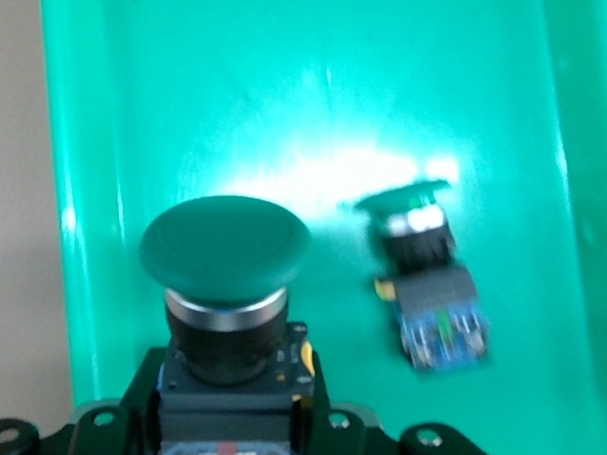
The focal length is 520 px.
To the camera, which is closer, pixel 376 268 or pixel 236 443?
pixel 236 443

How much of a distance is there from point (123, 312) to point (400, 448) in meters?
0.165

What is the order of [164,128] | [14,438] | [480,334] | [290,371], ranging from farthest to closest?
[164,128]
[480,334]
[290,371]
[14,438]

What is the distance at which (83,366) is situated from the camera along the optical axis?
0.224 m

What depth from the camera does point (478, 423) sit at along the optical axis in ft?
0.818

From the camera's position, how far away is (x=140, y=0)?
9.63 inches

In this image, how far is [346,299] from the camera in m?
0.249

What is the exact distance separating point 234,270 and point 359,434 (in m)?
0.045

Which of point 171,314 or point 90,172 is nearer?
point 171,314

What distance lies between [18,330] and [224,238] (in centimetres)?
17.7

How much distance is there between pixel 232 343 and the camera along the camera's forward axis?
118 millimetres

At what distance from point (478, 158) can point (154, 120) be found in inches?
6.16

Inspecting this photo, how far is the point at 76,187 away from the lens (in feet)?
0.741

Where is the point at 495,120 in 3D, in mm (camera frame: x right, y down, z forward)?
(91, -51, 247)

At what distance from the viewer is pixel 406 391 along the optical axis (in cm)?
24.9

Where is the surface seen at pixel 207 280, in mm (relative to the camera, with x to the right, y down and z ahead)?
(-21, 11, 110)

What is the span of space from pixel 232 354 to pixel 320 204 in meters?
0.136

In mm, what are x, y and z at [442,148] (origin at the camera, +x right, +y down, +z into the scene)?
(65, -38, 247)

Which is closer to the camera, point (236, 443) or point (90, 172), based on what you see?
point (236, 443)

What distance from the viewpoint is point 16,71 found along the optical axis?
24.4 centimetres

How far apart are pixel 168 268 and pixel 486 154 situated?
0.183 meters

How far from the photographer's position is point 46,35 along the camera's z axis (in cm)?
22.3

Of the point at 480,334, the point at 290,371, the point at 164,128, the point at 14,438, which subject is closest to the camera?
the point at 14,438
